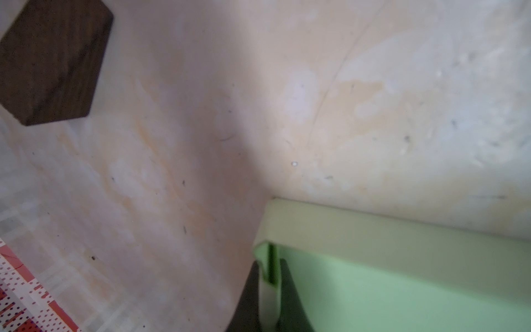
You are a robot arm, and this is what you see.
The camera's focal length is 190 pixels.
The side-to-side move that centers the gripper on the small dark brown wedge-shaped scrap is 9.1 centimeters left.
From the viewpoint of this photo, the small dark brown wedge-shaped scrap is 8.0 centimeters away.
